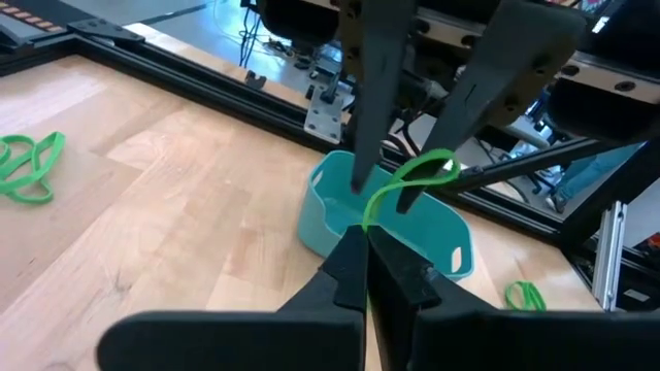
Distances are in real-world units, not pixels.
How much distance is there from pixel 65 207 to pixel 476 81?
0.878ft

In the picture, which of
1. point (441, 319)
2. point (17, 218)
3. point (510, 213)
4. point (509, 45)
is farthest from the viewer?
point (510, 213)

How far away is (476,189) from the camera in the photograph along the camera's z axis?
0.512 metres

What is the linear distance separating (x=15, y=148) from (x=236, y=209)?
16.8 cm

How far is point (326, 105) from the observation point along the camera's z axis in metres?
0.522

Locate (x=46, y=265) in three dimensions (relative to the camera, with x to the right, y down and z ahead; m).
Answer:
(-0.170, 0.046, 0.197)

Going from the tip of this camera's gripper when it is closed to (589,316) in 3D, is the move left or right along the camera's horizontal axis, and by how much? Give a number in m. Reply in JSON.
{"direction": "right", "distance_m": 0.017}

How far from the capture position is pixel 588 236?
49.7 centimetres

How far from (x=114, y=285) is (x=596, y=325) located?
238mm

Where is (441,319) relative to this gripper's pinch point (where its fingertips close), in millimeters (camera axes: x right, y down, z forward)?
(6, 1, -60)

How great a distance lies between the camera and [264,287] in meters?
0.248

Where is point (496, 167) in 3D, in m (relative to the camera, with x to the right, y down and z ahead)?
(0.223, -0.029, 0.454)

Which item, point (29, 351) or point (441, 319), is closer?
point (441, 319)

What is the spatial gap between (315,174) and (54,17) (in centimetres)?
275.4

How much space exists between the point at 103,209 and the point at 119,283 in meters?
0.067

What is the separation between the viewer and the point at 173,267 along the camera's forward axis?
0.753 ft

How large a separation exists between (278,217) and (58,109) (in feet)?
0.738

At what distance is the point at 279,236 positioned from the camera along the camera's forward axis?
29.4 centimetres

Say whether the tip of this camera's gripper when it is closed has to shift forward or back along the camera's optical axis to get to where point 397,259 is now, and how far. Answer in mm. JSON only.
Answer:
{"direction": "back", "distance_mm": 30}

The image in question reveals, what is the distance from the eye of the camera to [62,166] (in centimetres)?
25.6

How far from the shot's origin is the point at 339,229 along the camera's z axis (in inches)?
13.14

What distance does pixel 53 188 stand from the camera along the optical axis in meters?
0.238

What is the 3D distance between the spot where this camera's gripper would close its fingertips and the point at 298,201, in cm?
24.1

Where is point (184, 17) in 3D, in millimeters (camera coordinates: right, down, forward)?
(-1383, -1594, 3078)

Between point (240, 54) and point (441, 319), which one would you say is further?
point (240, 54)

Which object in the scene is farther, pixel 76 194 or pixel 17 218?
pixel 76 194

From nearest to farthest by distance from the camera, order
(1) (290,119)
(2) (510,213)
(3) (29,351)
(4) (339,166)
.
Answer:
(3) (29,351), (4) (339,166), (1) (290,119), (2) (510,213)
